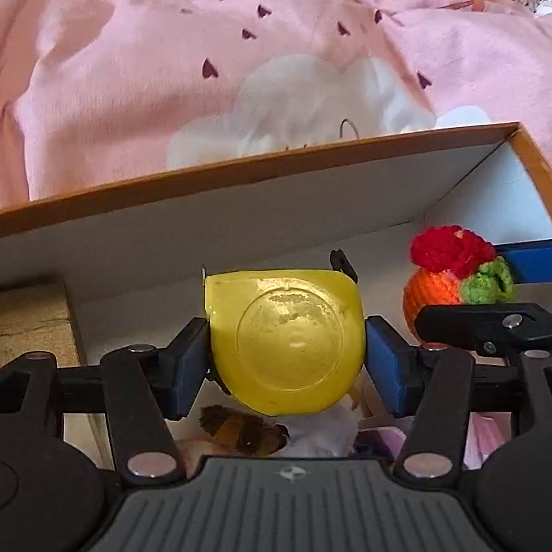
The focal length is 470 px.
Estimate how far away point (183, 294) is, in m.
0.249
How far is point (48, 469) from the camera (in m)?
0.054
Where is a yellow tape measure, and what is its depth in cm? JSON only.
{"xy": [286, 343], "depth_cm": 13.5}
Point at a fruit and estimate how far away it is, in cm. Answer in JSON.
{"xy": [452, 277], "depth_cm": 17.9}
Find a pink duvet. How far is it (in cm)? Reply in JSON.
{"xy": [226, 4], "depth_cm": 33.9}
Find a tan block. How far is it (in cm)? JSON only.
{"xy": [6, 331], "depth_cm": 16.0}
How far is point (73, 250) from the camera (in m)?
0.170
